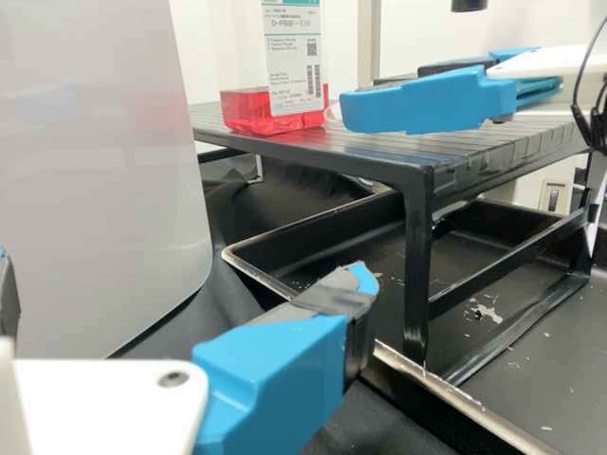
* **point (487, 243) vs point (469, 321) closest:** Point (469, 321)
* **point (569, 430) to point (487, 243) straight line:** 0.272 m
* **point (569, 430) observed depth:** 0.255 m
* **farther target (point (538, 348), point (36, 122)):** Point (538, 348)
* **point (430, 162) distance to camera:** 0.214 m
